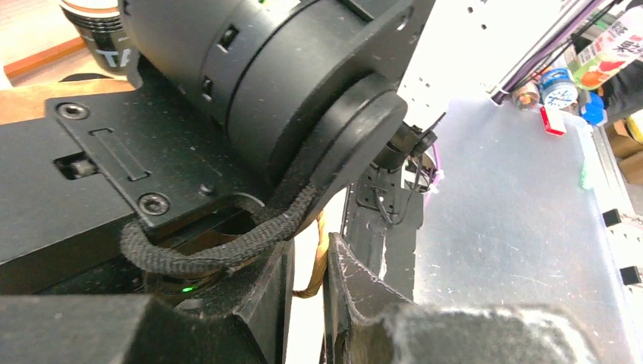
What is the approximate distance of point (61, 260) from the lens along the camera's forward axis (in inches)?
2.86

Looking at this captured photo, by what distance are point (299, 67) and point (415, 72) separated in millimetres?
325

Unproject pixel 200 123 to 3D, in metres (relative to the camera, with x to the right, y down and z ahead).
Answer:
(-0.043, -0.021, 0.110)

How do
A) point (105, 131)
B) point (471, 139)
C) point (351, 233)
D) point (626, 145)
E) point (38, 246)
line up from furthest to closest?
point (626, 145), point (471, 139), point (351, 233), point (105, 131), point (38, 246)

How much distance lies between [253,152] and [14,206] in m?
0.052

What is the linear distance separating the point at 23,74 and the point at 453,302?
2.241 feet

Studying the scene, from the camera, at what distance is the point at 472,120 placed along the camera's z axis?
0.666 metres

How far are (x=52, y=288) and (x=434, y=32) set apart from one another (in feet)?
1.132

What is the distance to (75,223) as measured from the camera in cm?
7.2

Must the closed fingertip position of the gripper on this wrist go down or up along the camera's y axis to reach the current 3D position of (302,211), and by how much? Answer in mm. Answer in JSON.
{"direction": "up", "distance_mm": 17}

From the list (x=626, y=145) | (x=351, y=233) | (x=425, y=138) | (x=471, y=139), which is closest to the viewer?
(x=425, y=138)

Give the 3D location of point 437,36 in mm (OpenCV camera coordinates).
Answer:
(109, -147, 318)

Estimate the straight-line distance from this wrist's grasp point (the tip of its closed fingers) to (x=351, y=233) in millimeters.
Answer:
336

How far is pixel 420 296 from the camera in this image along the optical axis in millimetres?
457

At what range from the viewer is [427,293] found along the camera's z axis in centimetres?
46.2

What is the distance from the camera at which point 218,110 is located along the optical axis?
0.086 meters

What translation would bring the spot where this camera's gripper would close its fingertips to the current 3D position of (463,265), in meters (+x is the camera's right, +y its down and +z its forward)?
(0.219, 0.098, 0.351)

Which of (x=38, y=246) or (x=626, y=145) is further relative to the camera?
(x=626, y=145)

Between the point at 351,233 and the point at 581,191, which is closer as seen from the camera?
the point at 351,233

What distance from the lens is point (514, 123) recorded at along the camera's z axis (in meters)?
0.700

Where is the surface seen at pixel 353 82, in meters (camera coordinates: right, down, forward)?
(0.007, -0.026, 0.082)

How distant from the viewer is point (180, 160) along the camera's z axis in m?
0.097

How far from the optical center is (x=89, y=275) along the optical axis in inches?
3.29

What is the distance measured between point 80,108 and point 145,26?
30 millimetres

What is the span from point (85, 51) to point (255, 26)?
57.5cm

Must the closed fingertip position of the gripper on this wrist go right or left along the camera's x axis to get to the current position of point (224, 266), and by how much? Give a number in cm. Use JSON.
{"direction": "left", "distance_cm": 1.9}

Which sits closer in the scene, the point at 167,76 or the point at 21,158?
the point at 21,158
